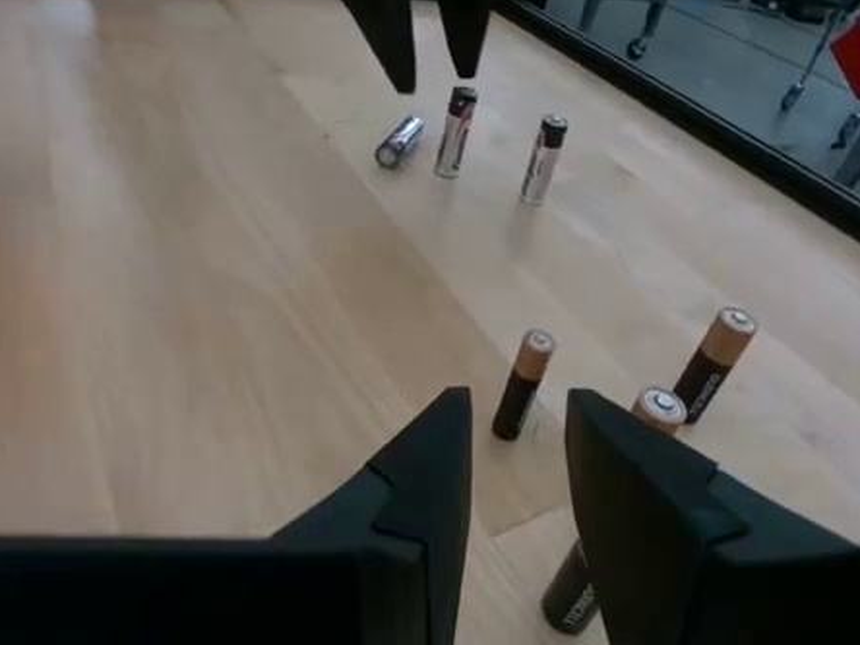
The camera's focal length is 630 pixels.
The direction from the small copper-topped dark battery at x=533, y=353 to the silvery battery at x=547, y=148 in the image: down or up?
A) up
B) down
A
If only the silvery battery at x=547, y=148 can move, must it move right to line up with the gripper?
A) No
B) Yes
A
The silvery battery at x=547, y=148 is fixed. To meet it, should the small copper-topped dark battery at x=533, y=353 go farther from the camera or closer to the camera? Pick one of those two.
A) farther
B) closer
A
